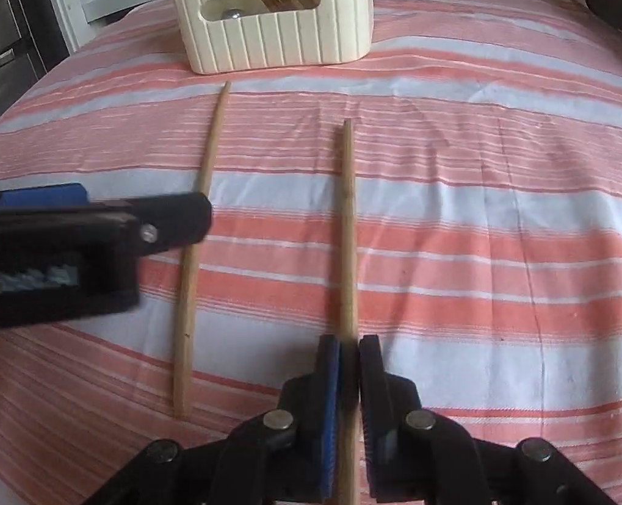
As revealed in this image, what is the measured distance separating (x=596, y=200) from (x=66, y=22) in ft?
3.220

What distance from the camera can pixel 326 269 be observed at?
150 millimetres

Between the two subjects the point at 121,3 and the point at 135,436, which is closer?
the point at 135,436

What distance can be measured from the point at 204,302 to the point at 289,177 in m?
0.077

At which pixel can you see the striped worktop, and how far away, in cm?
[538,252], 13.8 cm

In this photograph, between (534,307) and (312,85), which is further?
(312,85)

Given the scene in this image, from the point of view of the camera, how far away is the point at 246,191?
0.609 feet

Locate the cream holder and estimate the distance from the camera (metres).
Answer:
(281,27), 0.247 metres

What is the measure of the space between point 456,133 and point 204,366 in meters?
0.175

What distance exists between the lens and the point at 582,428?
0.092 meters

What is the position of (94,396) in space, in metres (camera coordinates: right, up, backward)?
(-0.088, -0.057, -0.125)

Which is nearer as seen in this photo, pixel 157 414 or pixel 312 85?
pixel 157 414

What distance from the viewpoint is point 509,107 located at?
206mm

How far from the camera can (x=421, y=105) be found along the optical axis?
0.215 m

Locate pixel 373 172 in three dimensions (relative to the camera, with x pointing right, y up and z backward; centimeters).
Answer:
(3.1, 3.9, -18.1)

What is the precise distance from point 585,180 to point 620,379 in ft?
0.361

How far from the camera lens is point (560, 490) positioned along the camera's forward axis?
0.046 m

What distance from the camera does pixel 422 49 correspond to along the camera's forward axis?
266 millimetres

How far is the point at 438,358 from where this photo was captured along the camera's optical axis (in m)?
0.120
